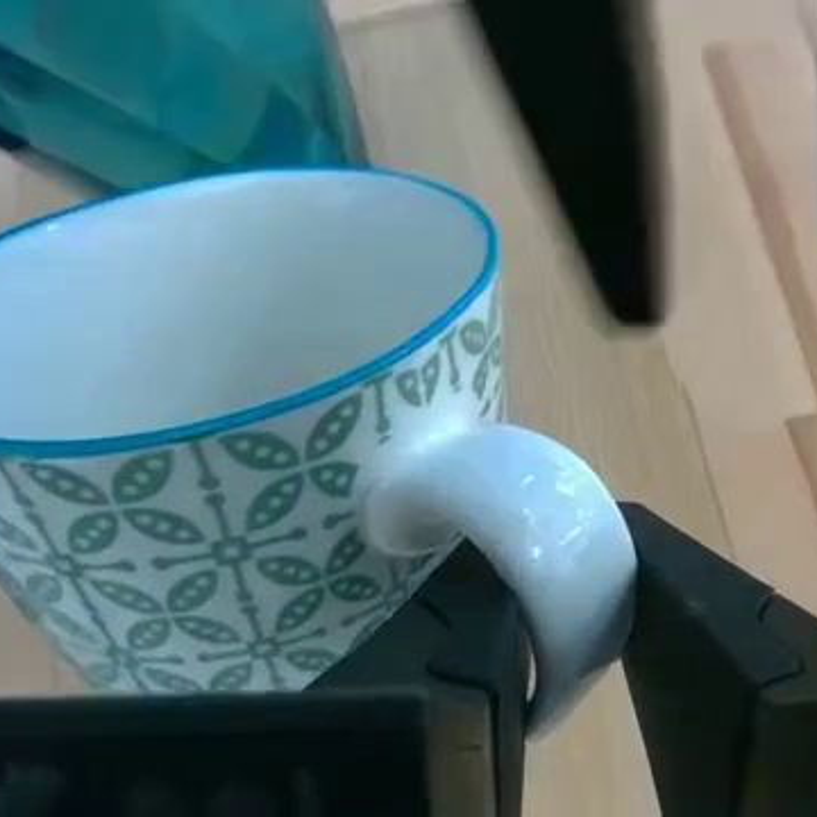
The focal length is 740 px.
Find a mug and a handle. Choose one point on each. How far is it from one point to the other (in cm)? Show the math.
Mug: at (159, 305), depth ≈ 13.4 cm
Handle: at (491, 484), depth ≈ 8.6 cm
Offset in the image plane ≈ 6.8 cm
Depth offset = 13.4 - 8.6 = 4.8 cm
Distance = √(offset in the image plane² + depth offset²) = √(6.8² + 4.8²) = 8.3 cm
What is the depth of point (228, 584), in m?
0.092
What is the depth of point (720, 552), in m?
0.254
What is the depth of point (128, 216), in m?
0.131
